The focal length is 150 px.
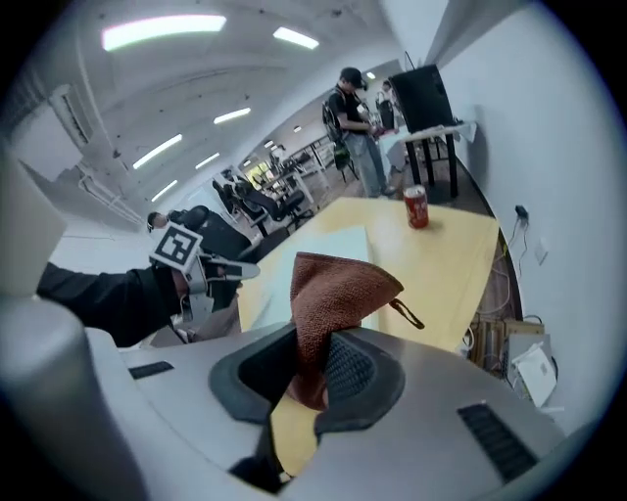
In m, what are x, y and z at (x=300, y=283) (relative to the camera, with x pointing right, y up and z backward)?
(-0.008, -0.026, -0.105)

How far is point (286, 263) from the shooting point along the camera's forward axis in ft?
1.254

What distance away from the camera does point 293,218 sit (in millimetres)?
2390

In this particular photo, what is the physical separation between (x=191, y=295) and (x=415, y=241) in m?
0.446

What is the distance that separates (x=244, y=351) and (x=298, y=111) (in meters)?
6.112

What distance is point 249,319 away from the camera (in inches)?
14.97

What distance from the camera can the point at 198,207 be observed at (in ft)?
3.926

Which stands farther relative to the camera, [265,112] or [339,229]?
[265,112]

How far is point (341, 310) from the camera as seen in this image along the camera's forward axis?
85 mm

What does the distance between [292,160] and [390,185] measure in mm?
1832

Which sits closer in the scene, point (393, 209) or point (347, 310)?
point (347, 310)

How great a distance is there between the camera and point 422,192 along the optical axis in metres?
0.265

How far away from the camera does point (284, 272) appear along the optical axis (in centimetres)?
35.9

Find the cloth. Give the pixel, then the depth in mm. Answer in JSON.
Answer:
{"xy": [338, 288], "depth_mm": 91}

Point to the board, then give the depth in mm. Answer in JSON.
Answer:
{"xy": [338, 245], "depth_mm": 330}

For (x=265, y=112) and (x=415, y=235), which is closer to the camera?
(x=415, y=235)

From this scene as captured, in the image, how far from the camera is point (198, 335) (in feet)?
5.487

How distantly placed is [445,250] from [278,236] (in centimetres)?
134.2

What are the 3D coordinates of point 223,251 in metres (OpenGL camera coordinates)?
(-0.765, -0.045, -1.183)
